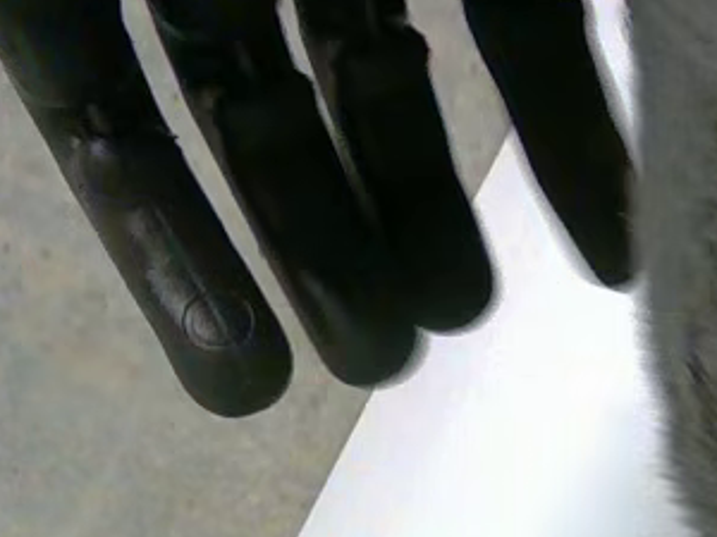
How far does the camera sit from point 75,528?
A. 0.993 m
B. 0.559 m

B

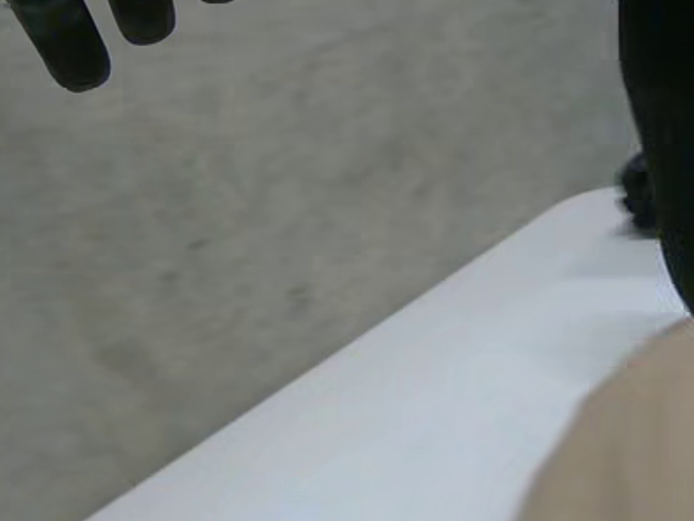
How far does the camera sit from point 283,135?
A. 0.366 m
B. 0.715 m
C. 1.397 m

B

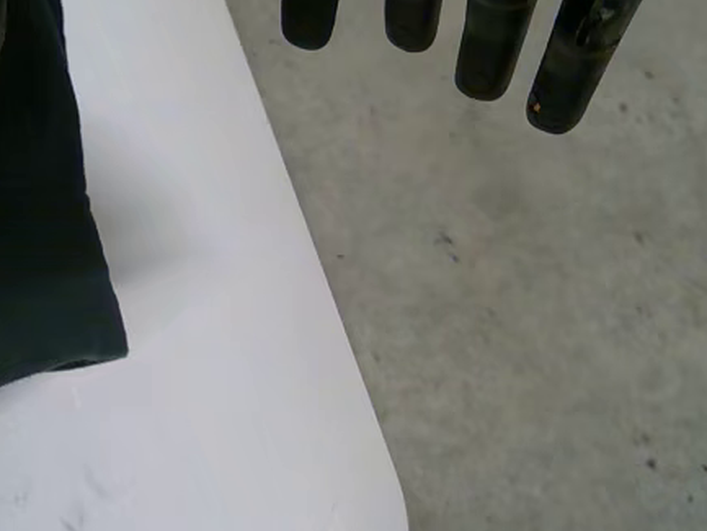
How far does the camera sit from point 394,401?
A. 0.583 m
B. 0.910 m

A

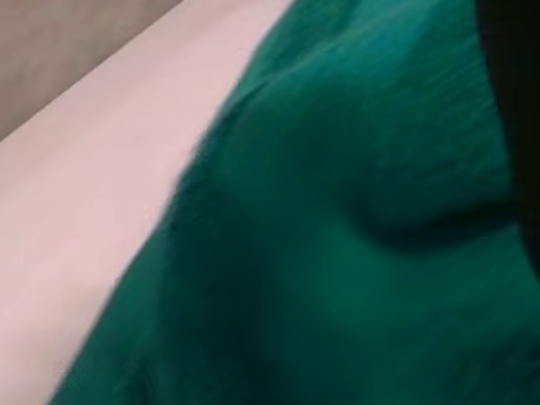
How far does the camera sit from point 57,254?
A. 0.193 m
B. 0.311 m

B

